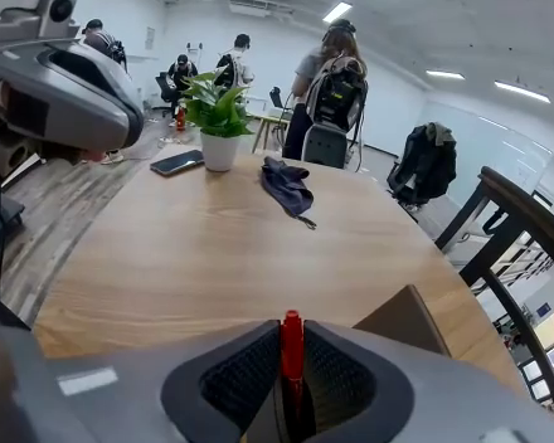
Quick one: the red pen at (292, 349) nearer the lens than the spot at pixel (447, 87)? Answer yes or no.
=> yes
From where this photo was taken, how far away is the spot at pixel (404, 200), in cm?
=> roughly 178.8 centimeters
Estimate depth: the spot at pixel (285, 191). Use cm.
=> roughly 44.1 centimeters
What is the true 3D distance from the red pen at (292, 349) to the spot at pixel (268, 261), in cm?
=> roughly 18.6 centimeters
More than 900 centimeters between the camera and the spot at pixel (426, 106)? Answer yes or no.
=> no
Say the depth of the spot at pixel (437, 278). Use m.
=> roughly 0.317 meters
